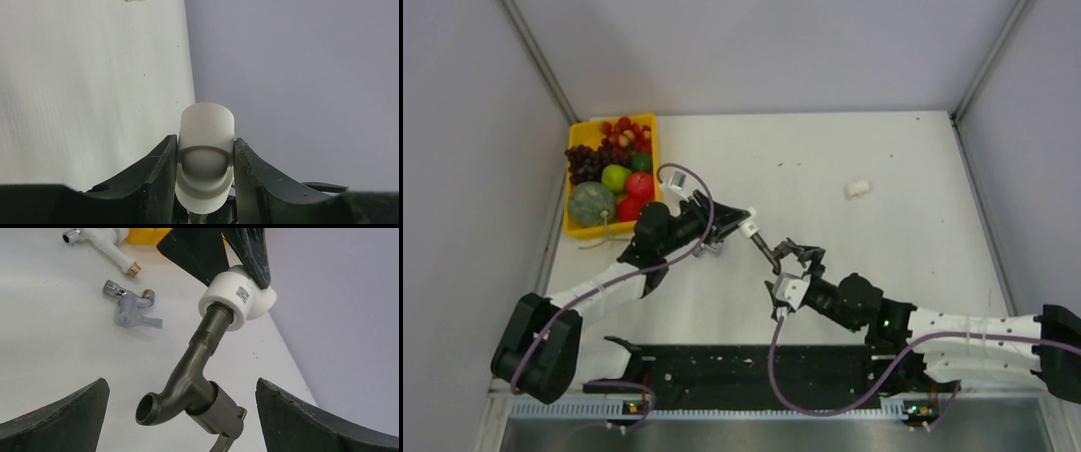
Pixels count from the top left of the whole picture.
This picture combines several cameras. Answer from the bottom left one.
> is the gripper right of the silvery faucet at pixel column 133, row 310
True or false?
true
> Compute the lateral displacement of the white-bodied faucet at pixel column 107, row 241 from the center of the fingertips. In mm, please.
left: 119 millimetres
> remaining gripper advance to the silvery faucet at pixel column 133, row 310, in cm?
about 19.8 centimetres
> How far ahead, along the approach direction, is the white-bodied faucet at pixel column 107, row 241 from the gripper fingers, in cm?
about 30.0 centimetres
